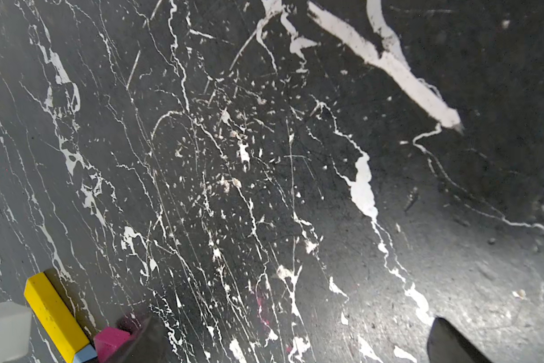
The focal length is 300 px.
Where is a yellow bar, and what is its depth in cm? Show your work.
Pixel: (47, 305)
Opposite edges: (29, 278), (77, 351)
Size in the image = √((77 - 29)² + (351 - 278)²) = 87 px
Physical size ≈ 8.7 cm
Depth = focal length × physical size / size in the image = 300 × 8.7 / 87 = 30.0 cm
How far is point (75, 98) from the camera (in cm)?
23.3
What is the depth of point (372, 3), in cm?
12.4
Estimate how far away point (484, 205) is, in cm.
12.0
